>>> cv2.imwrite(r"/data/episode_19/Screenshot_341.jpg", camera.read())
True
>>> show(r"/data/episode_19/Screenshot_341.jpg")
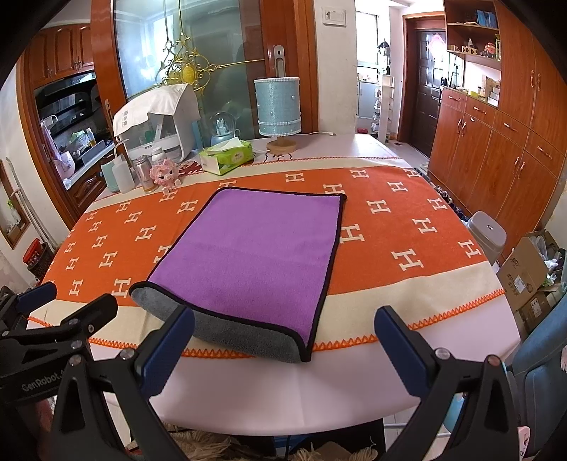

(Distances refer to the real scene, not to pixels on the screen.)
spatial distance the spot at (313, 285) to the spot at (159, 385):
25.7cm.
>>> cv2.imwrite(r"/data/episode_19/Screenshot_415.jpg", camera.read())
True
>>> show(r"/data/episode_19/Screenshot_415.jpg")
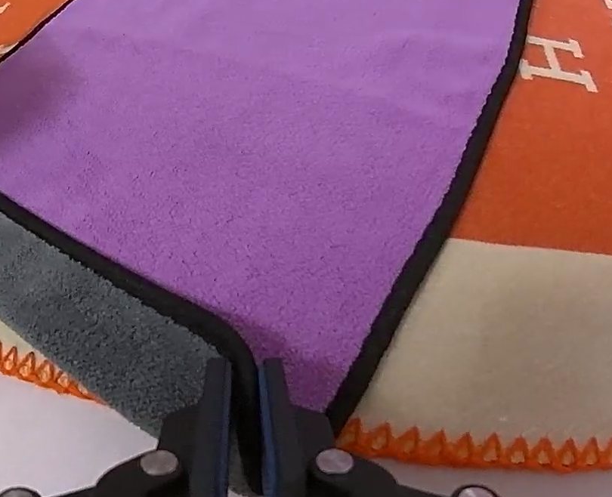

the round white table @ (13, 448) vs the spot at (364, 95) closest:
The round white table @ (13, 448).
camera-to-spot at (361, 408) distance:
13.8cm.
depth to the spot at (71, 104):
21.2cm.
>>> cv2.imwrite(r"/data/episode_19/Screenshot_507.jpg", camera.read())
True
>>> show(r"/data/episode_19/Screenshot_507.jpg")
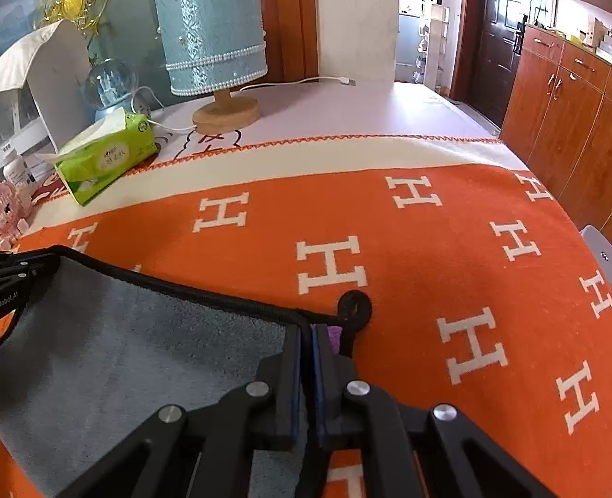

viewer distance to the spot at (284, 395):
6.9cm.
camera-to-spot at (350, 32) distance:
41.0cm.
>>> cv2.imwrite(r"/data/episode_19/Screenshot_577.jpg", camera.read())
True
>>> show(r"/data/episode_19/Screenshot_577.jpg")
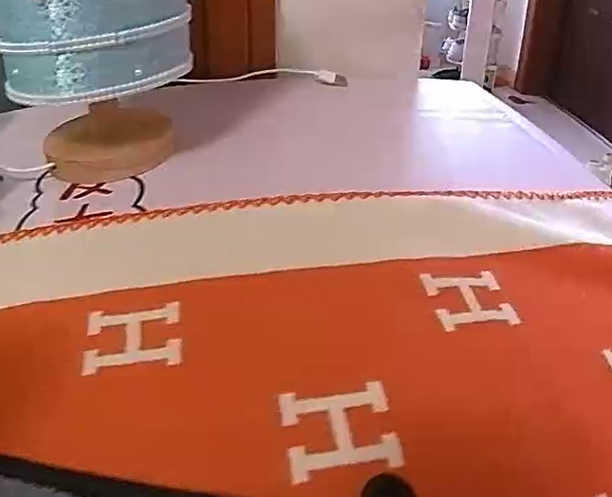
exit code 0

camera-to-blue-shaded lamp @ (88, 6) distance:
31.8cm.
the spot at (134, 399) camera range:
23.4cm.
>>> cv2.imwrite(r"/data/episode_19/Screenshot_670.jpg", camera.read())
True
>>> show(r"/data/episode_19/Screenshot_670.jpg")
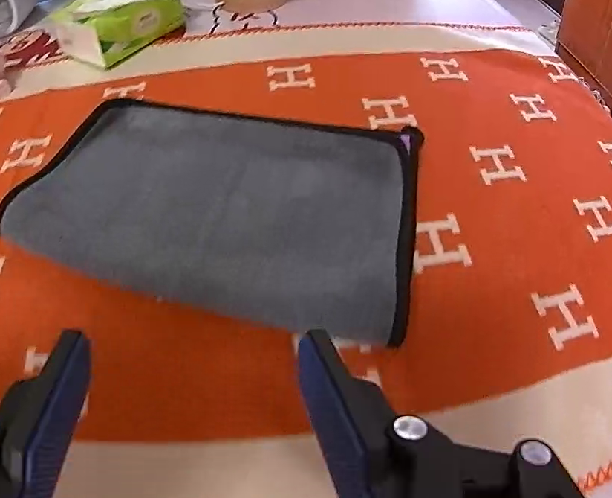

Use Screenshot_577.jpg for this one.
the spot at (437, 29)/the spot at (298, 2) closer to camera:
The spot at (298, 2).
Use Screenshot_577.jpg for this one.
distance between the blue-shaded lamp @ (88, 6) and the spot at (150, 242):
15.4cm.
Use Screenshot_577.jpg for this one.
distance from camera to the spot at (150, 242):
33.0cm.
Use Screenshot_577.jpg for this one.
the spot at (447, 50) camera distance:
296.4cm.
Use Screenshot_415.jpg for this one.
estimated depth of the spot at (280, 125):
19.1cm.
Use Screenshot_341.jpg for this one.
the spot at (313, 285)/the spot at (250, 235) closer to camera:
The spot at (313, 285).
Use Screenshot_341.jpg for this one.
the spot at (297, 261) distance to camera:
33.9cm.
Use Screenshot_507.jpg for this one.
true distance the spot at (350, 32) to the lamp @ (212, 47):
30.5cm.
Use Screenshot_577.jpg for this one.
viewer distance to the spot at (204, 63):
56.9cm.
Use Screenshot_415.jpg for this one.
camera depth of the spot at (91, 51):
23.4cm.
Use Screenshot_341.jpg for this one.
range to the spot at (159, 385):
6.7cm.
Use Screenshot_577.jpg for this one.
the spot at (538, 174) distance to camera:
44.2cm.
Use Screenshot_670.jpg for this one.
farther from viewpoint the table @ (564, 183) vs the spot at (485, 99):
The spot at (485, 99).
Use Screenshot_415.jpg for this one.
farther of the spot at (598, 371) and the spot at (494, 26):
The spot at (494, 26).
